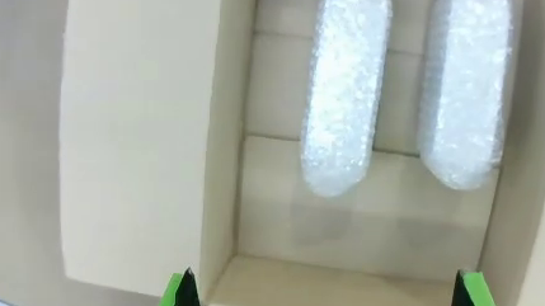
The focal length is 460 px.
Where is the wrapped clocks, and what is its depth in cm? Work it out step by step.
Position in the image: (346, 79)
Opposite edges: (309, 76), (382, 87)
Size in the image = √((382 − 309)² + (87 − 76)²) = 74 px
Real size ≈ 5.5 cm
Distance = focal length × real size / size in the image = 460 × 5.5 / 74 = 34.2 cm
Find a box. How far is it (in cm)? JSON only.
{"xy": [149, 90], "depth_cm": 32.0}
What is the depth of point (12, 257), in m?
0.503
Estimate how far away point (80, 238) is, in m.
0.342
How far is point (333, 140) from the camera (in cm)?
34.4
